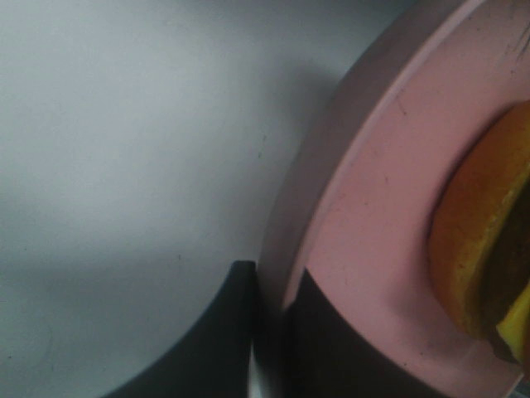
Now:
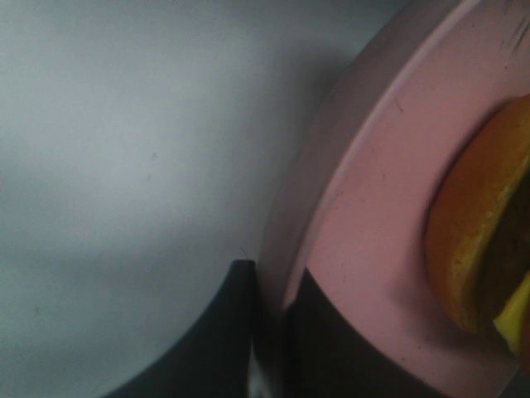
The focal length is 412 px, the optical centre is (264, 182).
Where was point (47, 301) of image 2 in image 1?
[194, 250]
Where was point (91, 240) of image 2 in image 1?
[227, 204]
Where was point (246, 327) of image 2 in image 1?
on the gripper
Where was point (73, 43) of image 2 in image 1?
[231, 47]
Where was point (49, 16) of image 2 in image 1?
[219, 26]
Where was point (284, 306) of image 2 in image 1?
on the gripper
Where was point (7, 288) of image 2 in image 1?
[170, 237]
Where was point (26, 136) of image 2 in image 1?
[196, 117]
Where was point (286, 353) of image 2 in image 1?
on the gripper
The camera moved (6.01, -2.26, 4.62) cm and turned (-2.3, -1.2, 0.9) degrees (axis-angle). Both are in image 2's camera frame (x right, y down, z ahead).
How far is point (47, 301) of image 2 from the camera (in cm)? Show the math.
Match in image 1: (194, 250)
Lens distortion: small
Corrected for the turn = (194, 250) rotated by (2.3, 1.2, -0.9) degrees = (204, 234)
Disparity in x = 204 - 47 = 157 px
Pixels from centre = 204 - 264 = -60 px
Depth = (focal length * move right - pixels from centre * move ahead) / disparity = (412 * 6.01 - (-60) * 4.62) / 157 = (2476.12 - (-277.2)) / 157 = 2753.32 / 157 = 17.5 cm
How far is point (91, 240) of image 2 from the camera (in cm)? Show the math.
Match in image 1: (227, 204)
Lens distortion: small
Corrected for the turn = (227, 204) rotated by (2.3, 1.2, -0.9) degrees = (236, 188)
Disparity in x = 236 - 91 = 145 px
Pixels from centre = 236 - 264 = -28 px
Depth = (focal length * move right - pixels from centre * move ahead) / disparity = (412 * 6.01 - (-28) * 4.62) / 145 = (2476.12 - (-129.36)) / 145 = 2605.48 / 145 = 18.0 cm
